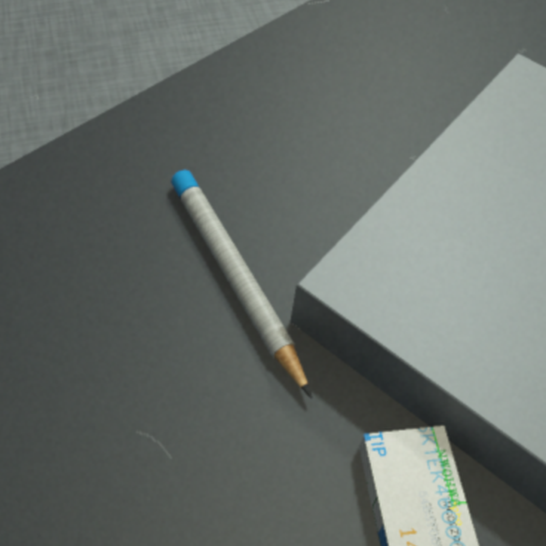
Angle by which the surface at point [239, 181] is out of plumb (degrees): 90
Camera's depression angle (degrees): 57
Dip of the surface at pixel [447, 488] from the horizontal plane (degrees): 0
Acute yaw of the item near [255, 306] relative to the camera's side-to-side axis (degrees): 62
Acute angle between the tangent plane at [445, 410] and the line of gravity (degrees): 0
